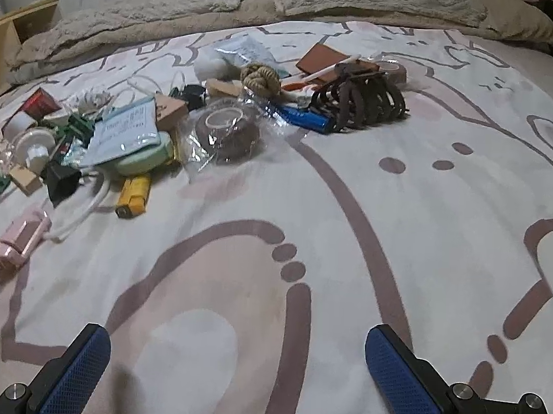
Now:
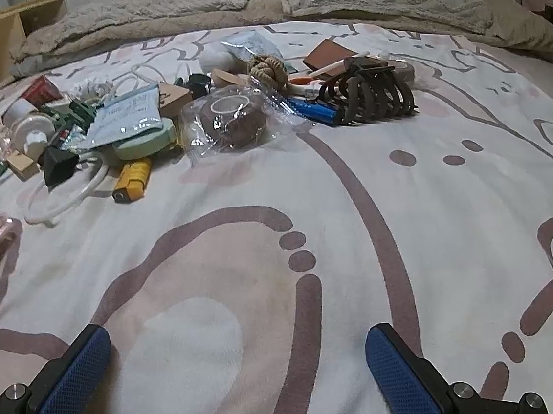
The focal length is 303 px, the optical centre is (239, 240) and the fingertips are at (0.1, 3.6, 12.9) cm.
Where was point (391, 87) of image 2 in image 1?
[382, 92]
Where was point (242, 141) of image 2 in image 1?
[237, 154]
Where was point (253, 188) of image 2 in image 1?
[248, 201]
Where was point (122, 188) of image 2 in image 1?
[125, 205]
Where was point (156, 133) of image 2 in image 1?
[154, 148]
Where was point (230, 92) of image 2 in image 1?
[224, 104]
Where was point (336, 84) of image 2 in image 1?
[328, 89]
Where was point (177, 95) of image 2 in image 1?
[173, 108]
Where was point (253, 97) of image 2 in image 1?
[246, 110]
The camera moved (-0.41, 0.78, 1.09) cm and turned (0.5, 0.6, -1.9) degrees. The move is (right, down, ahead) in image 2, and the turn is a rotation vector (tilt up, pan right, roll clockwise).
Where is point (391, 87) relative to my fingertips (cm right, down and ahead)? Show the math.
Same point in image 1: (382, 92)
Lens distortion: too large to triangulate
Depth ≈ 21.2 cm
Right of the camera ≈ 13.1 cm
Down from the camera ≈ -13.2 cm
Offset = (right, down, depth) - fingertips = (13.1, -13.2, 21.2) - (0.1, 3.6, 12.9) = (13.0, -16.8, 8.3) cm
If I closed now, would that point be between the fingertips? no
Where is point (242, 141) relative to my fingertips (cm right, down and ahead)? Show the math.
Same point in image 1: (237, 154)
Lens distortion: small
Without the rotation = (237, 154) rotated by (-0.5, -0.6, 1.9) degrees = (237, 157)
Disparity in y = 157 - 141 = 16 px
Pixels from centre = 157 - 240 = -83 px
Depth = (focal length · move down - pixels from centre · move ahead) / disparity = (303 · 0.78 - (-83) · 1.09) / 16 = (236.34 - (-90.47)) / 16 = 326.81 / 16 = 20.4 cm
Right of the camera ≈ 0.2 cm
Down from the camera ≈ -7.0 cm
Offset = (right, down, depth) - fingertips = (0.2, -7.0, 20.4) - (0.1, 3.6, 12.9) = (0.1, -10.6, 7.5) cm
If I closed now, would that point be between the fingertips? no
